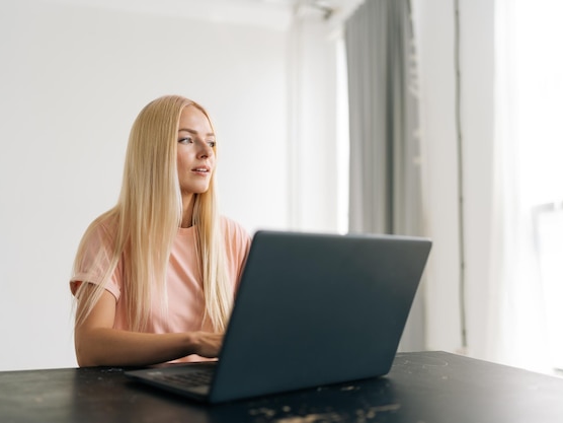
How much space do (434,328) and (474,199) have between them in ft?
2.16

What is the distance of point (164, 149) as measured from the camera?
5.55 ft

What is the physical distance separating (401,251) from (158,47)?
3.59 m

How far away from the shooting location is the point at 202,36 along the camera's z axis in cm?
438

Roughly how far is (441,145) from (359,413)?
2.40 metres

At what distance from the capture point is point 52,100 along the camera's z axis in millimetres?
4061

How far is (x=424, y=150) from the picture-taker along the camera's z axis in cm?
317

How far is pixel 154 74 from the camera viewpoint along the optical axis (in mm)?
4243

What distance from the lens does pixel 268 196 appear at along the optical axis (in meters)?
4.43

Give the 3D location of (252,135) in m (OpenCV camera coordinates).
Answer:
(-0.19, -0.50, 4.43)

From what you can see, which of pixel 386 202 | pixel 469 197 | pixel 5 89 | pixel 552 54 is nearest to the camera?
pixel 552 54

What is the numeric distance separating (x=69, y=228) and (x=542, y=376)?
3350mm

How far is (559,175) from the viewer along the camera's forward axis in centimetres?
229

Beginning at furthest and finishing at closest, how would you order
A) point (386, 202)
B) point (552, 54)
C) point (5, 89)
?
point (5, 89) → point (386, 202) → point (552, 54)

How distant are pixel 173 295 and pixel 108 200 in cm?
263

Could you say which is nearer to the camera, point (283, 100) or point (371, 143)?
point (371, 143)

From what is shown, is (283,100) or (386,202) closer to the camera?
(386,202)

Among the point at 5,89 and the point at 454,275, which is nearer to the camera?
the point at 454,275

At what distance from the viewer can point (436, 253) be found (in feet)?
10.1

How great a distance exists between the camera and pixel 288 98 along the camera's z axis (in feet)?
14.9

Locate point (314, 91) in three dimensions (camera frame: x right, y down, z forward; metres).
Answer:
(0.23, -0.82, 4.61)

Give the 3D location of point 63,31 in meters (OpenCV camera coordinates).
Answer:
(-1.34, -1.10, 4.11)

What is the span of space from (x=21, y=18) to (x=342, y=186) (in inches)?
88.0
